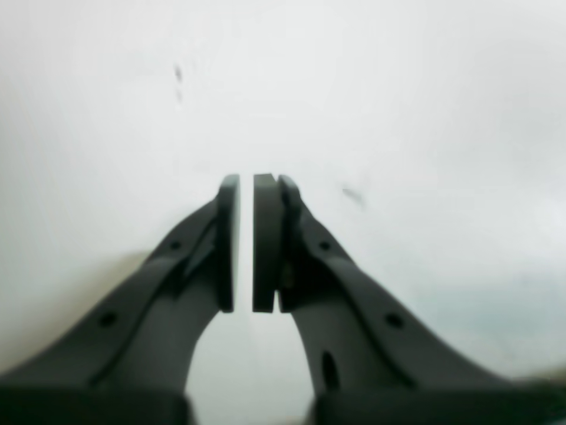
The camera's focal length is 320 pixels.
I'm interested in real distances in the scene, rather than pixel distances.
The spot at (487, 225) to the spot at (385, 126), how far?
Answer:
2.8 inches
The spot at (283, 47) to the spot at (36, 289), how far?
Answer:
7.6 inches
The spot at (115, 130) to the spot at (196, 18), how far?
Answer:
3.8 inches
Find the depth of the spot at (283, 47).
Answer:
7.9 inches
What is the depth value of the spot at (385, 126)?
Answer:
7.2 inches
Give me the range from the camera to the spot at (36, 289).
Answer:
5.8 inches
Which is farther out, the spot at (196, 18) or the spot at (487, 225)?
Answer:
The spot at (196, 18)
